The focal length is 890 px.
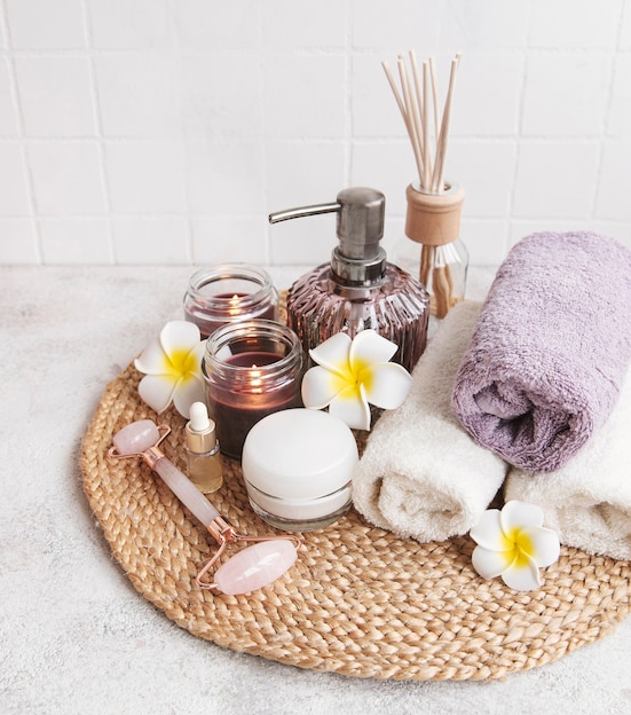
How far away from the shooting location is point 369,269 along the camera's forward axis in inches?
33.6

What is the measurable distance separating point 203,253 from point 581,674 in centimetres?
77

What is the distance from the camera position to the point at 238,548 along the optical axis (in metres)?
0.77

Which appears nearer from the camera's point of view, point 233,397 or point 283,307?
point 233,397

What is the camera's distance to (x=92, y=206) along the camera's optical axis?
1199 mm

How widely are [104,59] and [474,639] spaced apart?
31.9 inches

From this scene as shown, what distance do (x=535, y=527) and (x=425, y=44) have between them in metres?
0.63

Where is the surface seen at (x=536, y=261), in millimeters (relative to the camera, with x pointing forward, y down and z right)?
(862, -93, 214)

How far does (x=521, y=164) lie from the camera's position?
1.15 metres

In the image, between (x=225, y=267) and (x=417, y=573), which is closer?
(x=417, y=573)

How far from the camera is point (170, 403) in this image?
95cm

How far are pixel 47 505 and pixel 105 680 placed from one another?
0.21 meters

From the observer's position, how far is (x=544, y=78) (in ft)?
3.59

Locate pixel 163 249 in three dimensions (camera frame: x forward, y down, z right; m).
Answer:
(1.24, -0.15, -0.21)

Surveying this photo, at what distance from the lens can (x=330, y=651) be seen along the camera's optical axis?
26.8 inches

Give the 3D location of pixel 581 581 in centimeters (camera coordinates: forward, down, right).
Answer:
(74, 19, 22)

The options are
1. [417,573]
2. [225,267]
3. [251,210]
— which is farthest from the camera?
[251,210]

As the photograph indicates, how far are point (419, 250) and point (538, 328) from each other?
1.08ft

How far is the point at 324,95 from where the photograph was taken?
1112 mm

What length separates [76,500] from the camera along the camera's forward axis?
33.1 inches

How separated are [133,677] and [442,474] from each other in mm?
287

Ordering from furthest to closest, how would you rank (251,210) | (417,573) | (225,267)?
(251,210)
(225,267)
(417,573)
